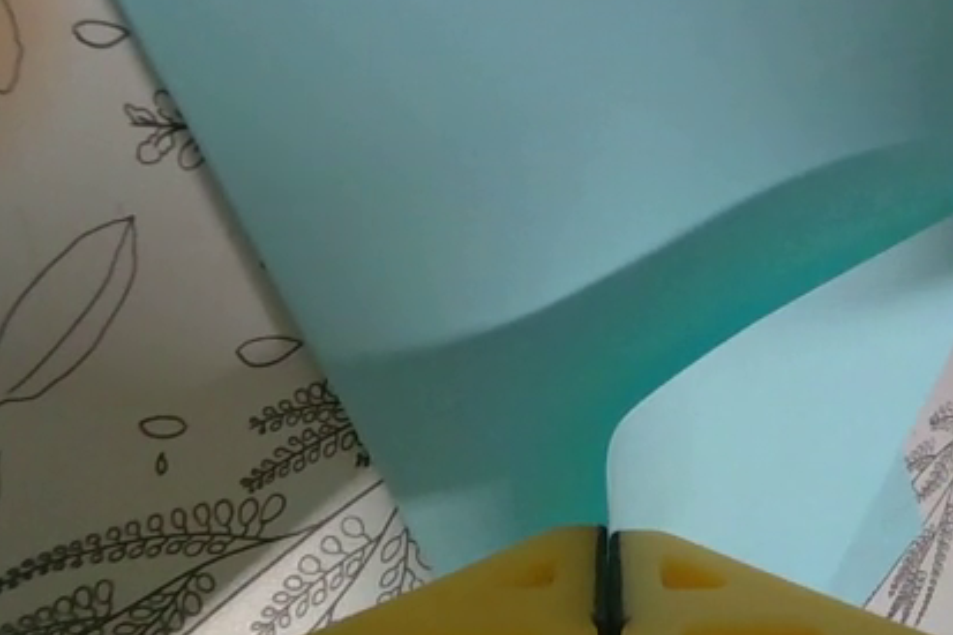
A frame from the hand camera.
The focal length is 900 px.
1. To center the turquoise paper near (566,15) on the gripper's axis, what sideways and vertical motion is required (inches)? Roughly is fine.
0 to the left, 2 up
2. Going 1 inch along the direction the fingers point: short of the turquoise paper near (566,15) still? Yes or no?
yes
